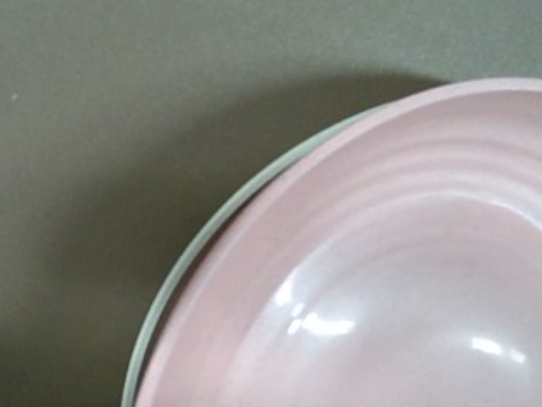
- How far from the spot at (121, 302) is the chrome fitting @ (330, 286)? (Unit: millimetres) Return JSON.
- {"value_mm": null}
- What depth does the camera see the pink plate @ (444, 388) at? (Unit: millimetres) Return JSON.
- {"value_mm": 202}
